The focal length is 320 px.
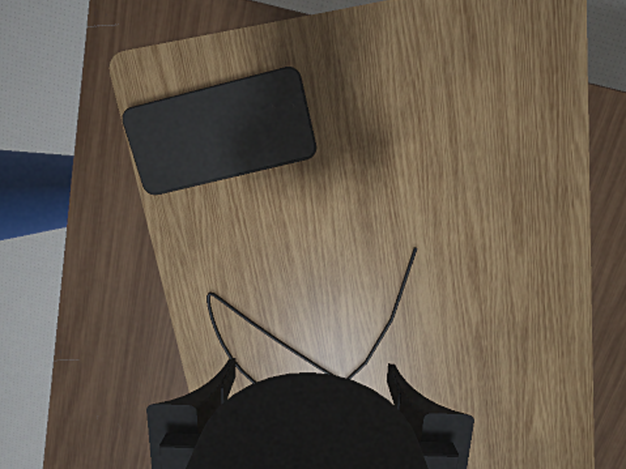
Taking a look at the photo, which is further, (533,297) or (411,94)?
(533,297)

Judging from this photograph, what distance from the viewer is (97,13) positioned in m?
0.245

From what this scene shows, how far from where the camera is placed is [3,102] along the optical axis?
0.863 metres

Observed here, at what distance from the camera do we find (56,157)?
14.36 inches

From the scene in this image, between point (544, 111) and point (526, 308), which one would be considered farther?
point (526, 308)

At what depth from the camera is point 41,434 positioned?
1054mm

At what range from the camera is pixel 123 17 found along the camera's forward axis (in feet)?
0.804

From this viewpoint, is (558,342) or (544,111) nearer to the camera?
(544,111)

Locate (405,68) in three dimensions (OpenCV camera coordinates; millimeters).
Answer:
(71, -128, 242)

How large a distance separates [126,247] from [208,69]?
0.543ft

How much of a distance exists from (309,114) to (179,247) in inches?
6.16

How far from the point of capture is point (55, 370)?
30.5 cm

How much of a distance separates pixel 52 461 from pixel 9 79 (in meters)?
0.999

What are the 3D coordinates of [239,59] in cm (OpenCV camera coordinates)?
(-5.7, -13.6, 24.6)

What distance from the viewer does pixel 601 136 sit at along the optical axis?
24.7cm

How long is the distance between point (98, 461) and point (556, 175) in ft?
1.630

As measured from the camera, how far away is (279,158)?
9.87 inches

